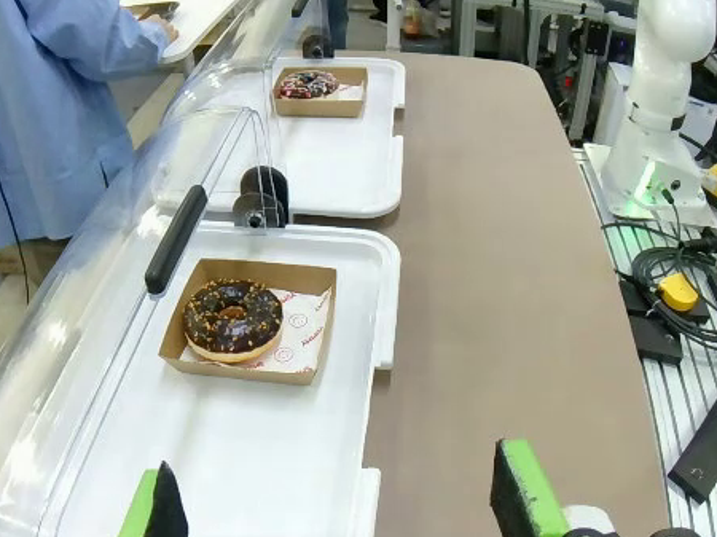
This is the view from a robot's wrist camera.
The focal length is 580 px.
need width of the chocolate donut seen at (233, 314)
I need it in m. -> Probably around 0.092 meters.
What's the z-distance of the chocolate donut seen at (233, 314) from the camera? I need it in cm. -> The camera is 54.6 centimeters from the chocolate donut seen at (233, 314).
